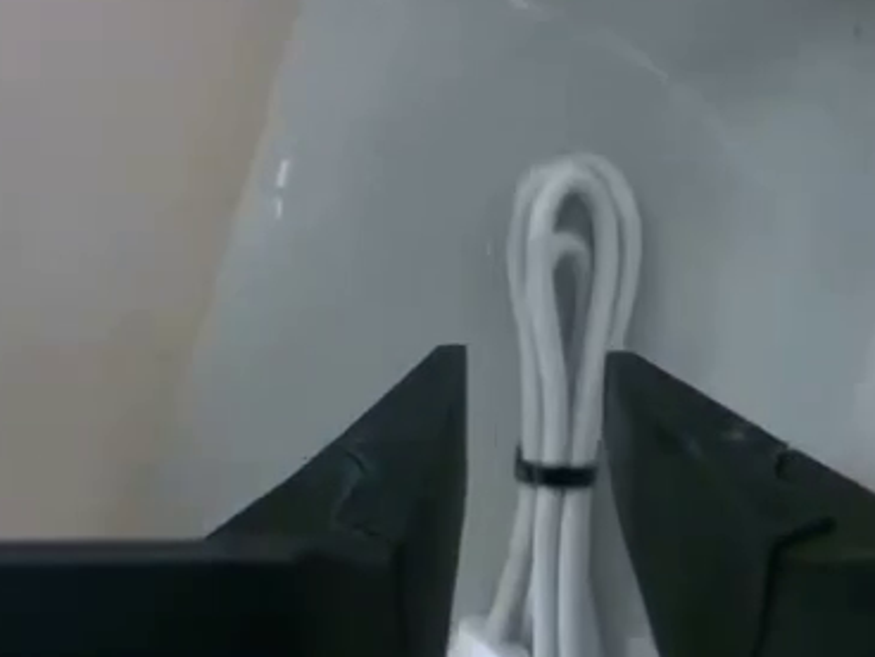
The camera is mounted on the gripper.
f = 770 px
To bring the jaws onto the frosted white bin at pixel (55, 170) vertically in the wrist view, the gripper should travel 2 cm up.
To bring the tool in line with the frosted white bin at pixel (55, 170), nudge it left.
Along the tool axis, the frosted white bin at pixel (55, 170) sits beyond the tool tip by 4 cm.
